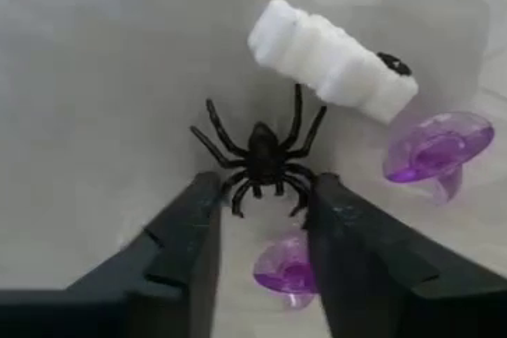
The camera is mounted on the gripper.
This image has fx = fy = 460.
How far across, left or right, is the white trinket seen at <334, 63> from the jaws in centimetres?
Answer: 0.8 cm to the right
How do I reposition the tool tip sideways and up or down so it's aimed at the black spider seen at <261, 162> in centimetres?
Answer: 0.4 cm to the left and 1.3 cm up
If I'm looking through this camera, how far away is the black spider seen at <261, 162>?
(A) 4.8 cm
(B) 9.7 cm
(C) 2.4 cm
Answer: B
